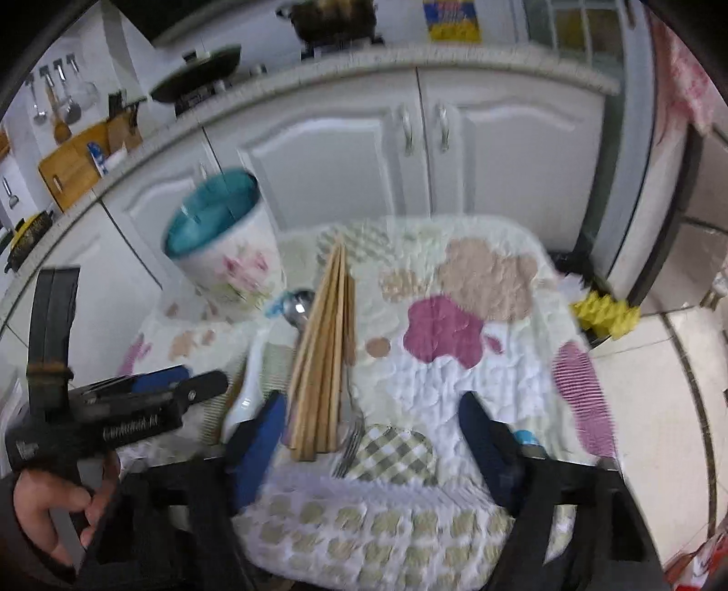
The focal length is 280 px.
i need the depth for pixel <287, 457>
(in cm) approx. 20 cm
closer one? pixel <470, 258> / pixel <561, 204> pixel <470, 258>
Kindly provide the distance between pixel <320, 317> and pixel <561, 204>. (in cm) approx. 70 cm
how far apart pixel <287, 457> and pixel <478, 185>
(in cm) approx. 63 cm
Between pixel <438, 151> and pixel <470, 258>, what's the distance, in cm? approx. 35 cm
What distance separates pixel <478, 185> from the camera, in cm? approx. 55 cm
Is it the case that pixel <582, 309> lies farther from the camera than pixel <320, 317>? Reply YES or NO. YES
